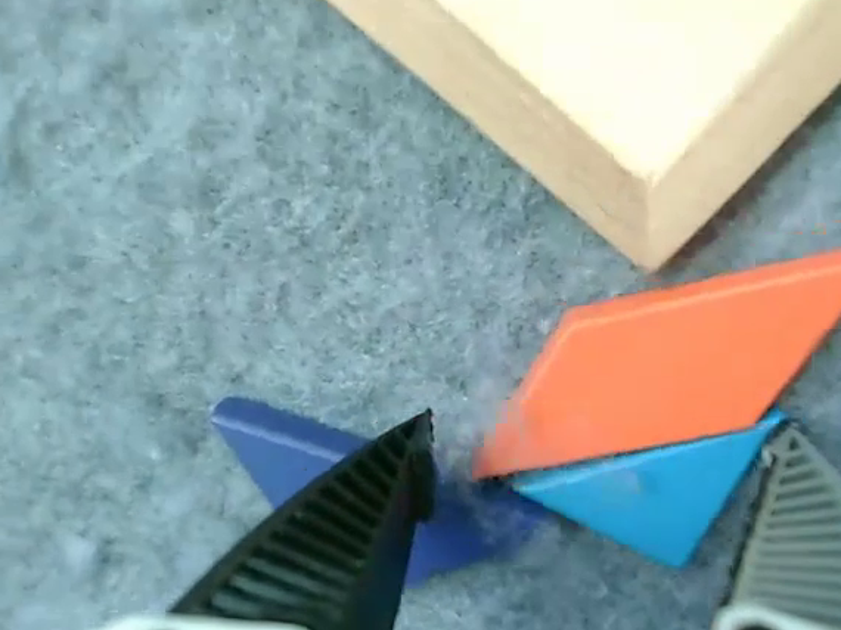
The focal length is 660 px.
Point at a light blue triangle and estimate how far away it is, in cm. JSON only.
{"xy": [654, 499], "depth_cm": 11.6}
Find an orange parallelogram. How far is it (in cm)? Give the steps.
Position in the image: (686, 362)
Opposite edges: (663, 289), (695, 437)
Span in the image = sqrt((695 - 663)**2 + (437 - 289)**2) = 151 px
Real span ~ 2.6 cm
Depth = focal length * real span / span in the image = 660 * 2.6 / 151 = 11.4 cm
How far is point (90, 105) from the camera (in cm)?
11.1
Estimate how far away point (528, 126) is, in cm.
10.3
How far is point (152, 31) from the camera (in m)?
0.11
